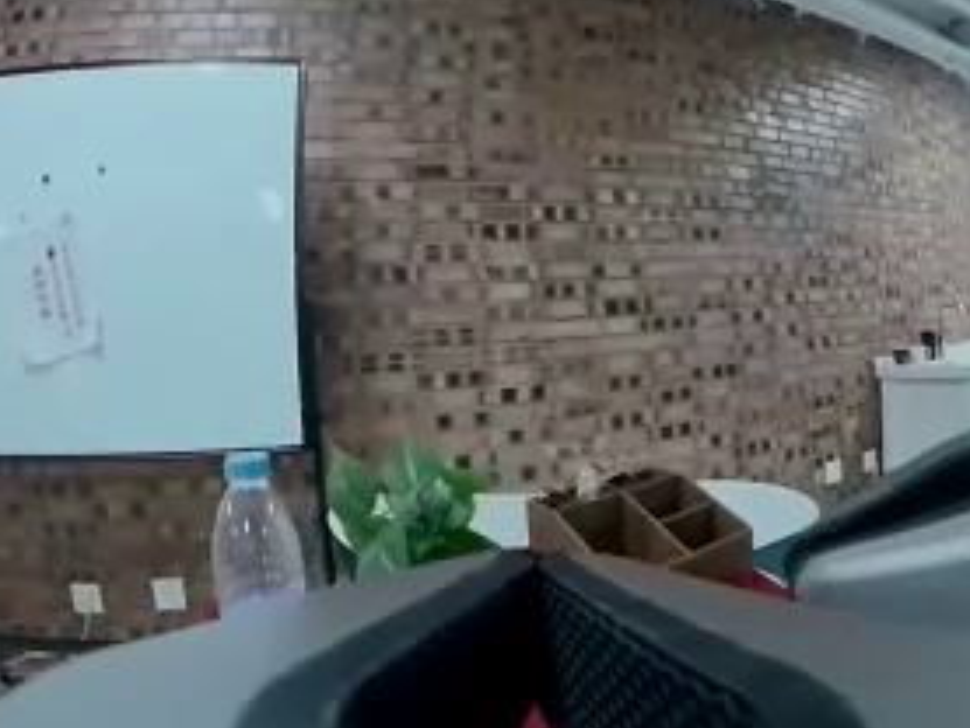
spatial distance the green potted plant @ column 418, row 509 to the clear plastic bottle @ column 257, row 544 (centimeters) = 17.8
